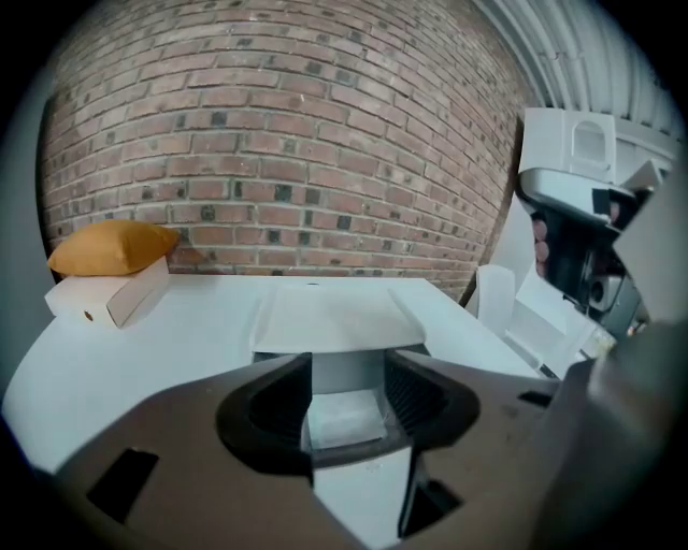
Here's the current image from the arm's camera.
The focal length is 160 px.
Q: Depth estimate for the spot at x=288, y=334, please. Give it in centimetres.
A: About 19.1 centimetres from the camera.
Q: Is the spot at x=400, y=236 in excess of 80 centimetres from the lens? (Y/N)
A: N
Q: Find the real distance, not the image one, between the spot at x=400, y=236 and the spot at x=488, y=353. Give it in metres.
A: It comes to 0.449 metres.
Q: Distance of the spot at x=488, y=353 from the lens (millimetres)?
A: Roughly 292 millimetres from the viewpoint.
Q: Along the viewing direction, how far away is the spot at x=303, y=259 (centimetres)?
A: That's 47.6 centimetres.
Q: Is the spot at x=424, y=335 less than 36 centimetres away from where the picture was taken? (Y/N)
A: Y
